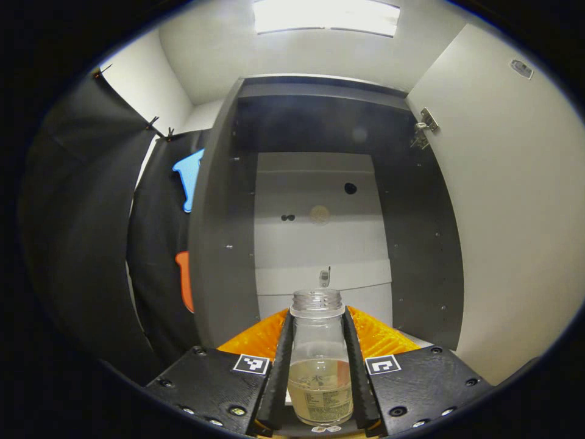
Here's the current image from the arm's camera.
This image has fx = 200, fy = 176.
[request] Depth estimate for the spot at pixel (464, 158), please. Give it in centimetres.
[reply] roughly 17.1 centimetres
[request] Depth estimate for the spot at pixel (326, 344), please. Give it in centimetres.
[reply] roughly 9.2 centimetres
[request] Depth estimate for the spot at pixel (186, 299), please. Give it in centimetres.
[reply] roughly 55.3 centimetres
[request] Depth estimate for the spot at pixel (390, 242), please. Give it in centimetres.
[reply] roughly 41.5 centimetres
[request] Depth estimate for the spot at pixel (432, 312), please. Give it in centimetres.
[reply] roughly 24.6 centimetres
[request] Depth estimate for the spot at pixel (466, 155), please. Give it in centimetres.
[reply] roughly 16.6 centimetres
